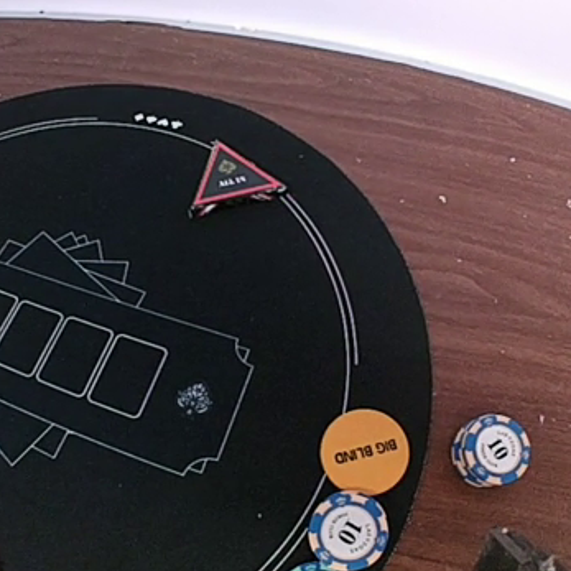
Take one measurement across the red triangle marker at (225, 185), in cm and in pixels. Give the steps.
True span ≈ 4.7 cm
Edges: (203, 177), (267, 200)
Apparent span = √((267 - 203)² + (200 - 177)²) = 68 px
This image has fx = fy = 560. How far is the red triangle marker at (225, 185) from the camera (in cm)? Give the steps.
Depth = focal length × true span / apparent span = 560 × 4.7 / 68 = 38.7 cm
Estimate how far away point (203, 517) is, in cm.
27.1
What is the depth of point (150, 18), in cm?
52.5
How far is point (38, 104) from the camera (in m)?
0.450
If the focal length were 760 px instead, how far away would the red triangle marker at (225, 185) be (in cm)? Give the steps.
Depth = focal length × true span / apparent span = 760 × 4.7 / 68 = 52.5 cm
